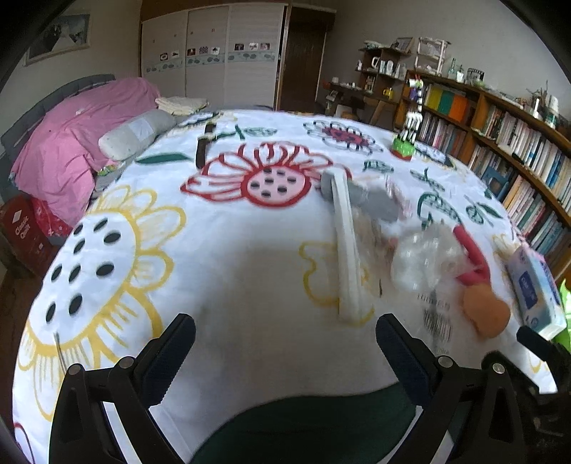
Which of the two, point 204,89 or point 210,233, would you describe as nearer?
point 210,233

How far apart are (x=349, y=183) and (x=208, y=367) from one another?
201mm

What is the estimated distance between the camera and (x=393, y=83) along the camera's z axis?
1.504m

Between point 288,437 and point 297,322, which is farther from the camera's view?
point 297,322

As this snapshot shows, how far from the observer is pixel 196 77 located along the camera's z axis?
2384mm

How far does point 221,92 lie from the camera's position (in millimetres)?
2620

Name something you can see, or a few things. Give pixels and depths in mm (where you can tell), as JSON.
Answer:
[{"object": "white strap", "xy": [348, 246]}, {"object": "flowered bedspread", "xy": [228, 271], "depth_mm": 156}]

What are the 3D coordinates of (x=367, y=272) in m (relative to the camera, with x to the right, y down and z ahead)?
(0.064, 0.017, 0.168)

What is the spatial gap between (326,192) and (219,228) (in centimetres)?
10.9

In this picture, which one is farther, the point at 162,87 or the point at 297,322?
the point at 162,87

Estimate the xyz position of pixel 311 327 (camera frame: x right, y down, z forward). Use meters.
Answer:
(0.016, 0.049, 0.135)

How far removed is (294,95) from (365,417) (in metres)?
4.954

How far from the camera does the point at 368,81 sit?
1811mm

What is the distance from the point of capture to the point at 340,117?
7.862ft

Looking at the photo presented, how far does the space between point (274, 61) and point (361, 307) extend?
3.638 metres

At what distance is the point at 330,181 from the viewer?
0.686 feet

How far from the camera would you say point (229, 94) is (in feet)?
8.749

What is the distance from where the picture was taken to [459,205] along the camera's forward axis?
0.274 m
